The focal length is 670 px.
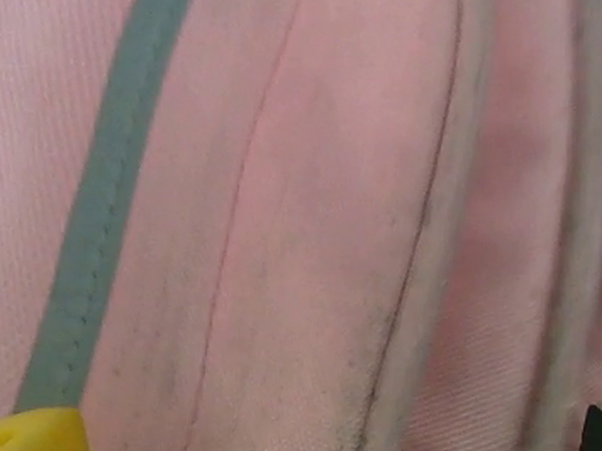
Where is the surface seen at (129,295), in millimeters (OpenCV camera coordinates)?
(-27, 11, 108)

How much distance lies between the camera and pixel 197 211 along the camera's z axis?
4.24 inches

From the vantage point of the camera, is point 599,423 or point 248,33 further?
point 248,33

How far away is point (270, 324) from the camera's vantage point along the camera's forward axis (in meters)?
0.103

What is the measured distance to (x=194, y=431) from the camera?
105 mm

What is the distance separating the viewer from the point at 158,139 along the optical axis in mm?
109

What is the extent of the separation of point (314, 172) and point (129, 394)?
0.045m

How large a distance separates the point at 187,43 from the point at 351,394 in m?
0.062

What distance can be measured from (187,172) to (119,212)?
0.013m

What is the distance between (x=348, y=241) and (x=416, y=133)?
1.9 centimetres

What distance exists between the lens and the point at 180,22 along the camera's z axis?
0.362 ft

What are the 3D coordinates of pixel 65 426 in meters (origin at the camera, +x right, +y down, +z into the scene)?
(-0.032, 0.027, 0.093)

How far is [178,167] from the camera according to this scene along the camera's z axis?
109mm

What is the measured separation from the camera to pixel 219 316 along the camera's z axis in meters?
0.106

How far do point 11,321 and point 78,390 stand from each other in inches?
0.78

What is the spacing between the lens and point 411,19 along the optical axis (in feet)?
0.334

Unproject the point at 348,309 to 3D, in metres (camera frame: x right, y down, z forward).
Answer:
(0.007, 0.012, 0.098)

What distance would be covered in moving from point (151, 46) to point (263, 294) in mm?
46

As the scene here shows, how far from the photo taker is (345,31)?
0.105 meters

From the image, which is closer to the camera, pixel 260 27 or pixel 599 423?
pixel 599 423
